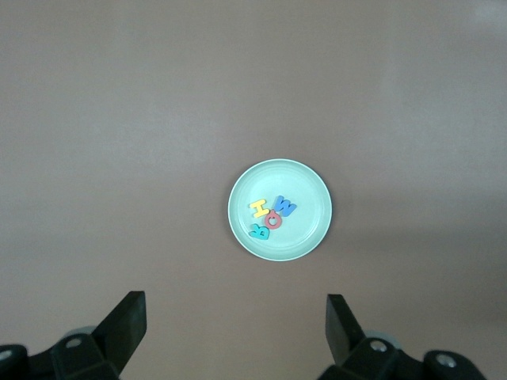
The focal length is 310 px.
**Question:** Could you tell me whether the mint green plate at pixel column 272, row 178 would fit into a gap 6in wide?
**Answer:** No

